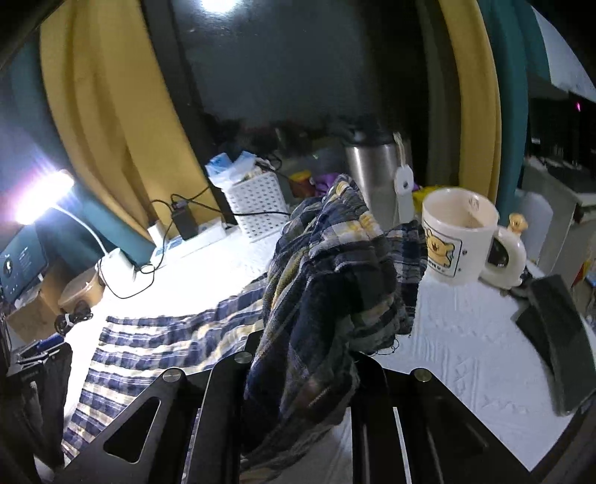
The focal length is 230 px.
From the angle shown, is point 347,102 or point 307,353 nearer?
point 307,353

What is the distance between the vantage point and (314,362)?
0.062 m

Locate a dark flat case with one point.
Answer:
[559, 342]

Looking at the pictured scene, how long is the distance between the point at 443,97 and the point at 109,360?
85.1 cm

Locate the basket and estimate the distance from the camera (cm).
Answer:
(256,200), 38.0 cm

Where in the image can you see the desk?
(458, 335)

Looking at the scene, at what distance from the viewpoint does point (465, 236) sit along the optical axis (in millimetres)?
182

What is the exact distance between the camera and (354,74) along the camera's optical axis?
402 mm

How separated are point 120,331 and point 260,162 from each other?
0.371 meters

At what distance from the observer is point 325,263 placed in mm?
72

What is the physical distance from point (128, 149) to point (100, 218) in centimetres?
15.3

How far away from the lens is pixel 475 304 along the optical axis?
0.629 ft

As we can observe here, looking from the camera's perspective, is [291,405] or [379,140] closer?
[291,405]

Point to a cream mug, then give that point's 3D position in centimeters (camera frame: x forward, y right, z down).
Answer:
(458,238), at (18.7, 16.2, -1.9)

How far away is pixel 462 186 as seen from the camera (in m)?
0.470

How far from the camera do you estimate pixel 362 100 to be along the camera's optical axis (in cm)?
43.9

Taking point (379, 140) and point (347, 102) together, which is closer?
point (379, 140)

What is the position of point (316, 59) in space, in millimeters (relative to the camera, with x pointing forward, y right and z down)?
(370, 49, -434)

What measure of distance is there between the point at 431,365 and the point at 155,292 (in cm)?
44.3

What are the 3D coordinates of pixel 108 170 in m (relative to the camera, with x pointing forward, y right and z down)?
(0.333, -0.373, -0.176)

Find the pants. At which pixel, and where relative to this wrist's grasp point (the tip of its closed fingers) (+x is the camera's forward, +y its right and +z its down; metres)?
[331,267], offset (-0.058, 0.010, -0.033)

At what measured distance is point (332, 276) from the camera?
0.070 m
